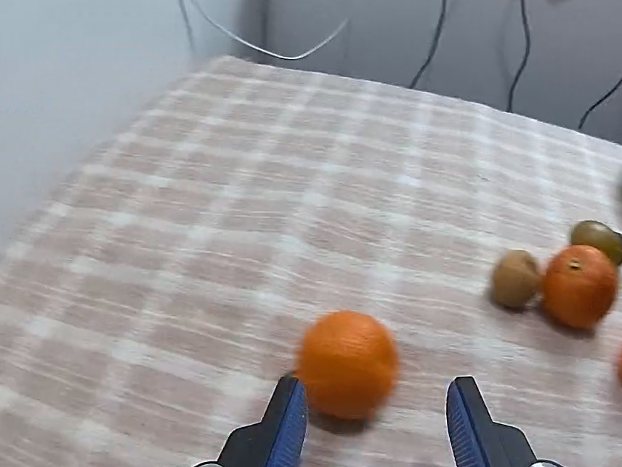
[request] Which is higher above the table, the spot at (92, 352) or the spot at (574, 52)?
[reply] spot at (574, 52)
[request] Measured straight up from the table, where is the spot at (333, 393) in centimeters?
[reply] 1.9
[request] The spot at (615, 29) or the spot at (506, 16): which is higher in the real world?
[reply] spot at (615, 29)
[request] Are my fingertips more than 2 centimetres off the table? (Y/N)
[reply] Y
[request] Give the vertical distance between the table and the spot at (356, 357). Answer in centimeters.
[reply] 2.9
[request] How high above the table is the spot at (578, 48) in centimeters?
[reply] 4.7
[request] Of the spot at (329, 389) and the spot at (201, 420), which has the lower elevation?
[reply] spot at (201, 420)
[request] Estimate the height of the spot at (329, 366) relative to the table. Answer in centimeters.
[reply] 2.6
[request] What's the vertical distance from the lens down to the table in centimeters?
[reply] 14.8
